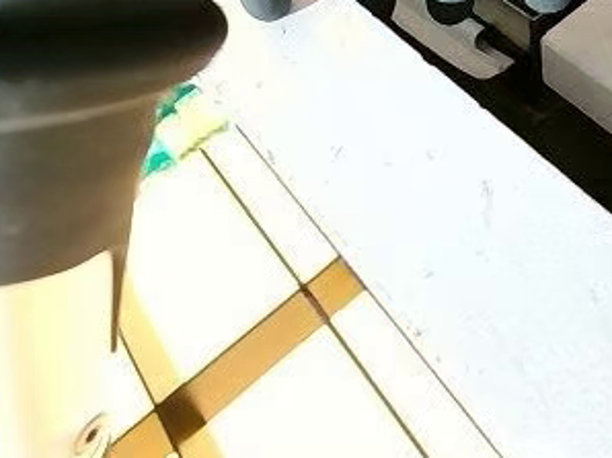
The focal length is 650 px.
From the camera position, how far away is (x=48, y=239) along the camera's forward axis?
0.063m

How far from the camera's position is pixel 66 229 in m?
0.063

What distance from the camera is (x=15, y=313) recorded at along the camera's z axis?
0.221ft

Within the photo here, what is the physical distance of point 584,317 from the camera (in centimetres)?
11.8

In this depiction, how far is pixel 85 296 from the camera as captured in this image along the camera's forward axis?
0.071 meters

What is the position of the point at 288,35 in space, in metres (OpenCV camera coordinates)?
(-0.004, -0.046, 0.153)

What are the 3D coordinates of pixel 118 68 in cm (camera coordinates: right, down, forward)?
(-1.5, -1.3, 5.3)

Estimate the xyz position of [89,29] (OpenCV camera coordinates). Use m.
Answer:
(-0.017, -0.016, 0.053)

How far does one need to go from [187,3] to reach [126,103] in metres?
0.010

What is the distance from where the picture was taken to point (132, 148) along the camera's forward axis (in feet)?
0.207

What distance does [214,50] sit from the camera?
0.062 metres

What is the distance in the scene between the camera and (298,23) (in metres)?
0.153

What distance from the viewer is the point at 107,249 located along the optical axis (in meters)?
0.070
